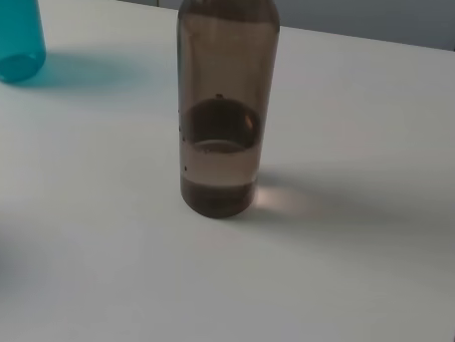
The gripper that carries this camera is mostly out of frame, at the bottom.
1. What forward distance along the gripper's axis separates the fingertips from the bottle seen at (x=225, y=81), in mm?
approximately 267 millimeters
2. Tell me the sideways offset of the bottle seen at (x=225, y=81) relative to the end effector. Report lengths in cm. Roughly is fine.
right by 2 centimeters
